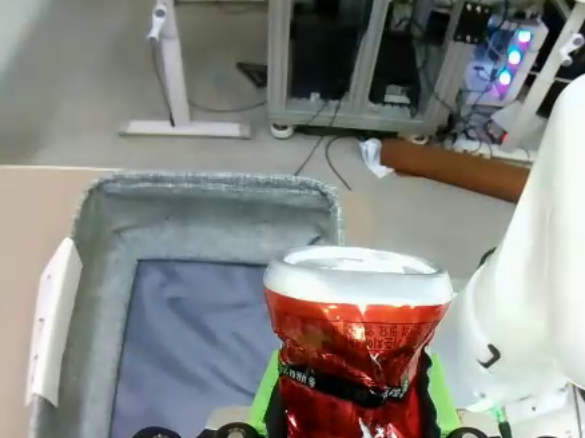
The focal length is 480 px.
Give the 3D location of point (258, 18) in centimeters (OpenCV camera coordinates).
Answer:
(-16.8, -95.9, 217.8)

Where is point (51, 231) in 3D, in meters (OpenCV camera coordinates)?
(-0.261, 0.009, 0.482)

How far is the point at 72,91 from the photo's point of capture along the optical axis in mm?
1749

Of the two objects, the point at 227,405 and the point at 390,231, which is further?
the point at 390,231

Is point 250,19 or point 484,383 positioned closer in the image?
point 484,383

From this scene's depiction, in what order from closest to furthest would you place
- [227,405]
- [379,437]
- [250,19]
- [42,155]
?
1. [379,437]
2. [227,405]
3. [42,155]
4. [250,19]

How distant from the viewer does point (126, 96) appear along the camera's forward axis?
176.0 centimetres

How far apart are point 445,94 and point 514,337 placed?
129.0 centimetres

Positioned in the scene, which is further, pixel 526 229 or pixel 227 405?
pixel 227 405

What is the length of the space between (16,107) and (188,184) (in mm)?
1634

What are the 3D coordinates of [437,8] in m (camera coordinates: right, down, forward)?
(0.426, -0.643, 1.328)

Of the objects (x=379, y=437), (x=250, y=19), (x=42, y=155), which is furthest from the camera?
(x=250, y=19)

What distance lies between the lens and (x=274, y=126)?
1.692m

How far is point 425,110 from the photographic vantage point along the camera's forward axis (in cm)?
158.5

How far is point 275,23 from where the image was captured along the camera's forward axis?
1359 mm

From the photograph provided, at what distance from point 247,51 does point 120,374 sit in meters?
1.821

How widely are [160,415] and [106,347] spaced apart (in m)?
0.082

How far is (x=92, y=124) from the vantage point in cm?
165.8

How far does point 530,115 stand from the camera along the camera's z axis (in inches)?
59.92

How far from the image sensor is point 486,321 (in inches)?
15.61

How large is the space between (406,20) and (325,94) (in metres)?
0.377

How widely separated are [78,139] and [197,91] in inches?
19.20

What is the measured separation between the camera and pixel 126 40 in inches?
78.12
